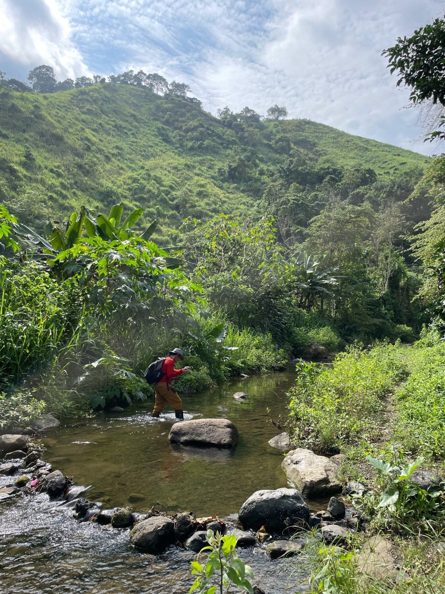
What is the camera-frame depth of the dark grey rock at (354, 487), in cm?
468.6
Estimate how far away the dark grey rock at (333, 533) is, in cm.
383.0
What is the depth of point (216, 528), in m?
4.105
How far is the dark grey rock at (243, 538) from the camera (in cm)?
390.4
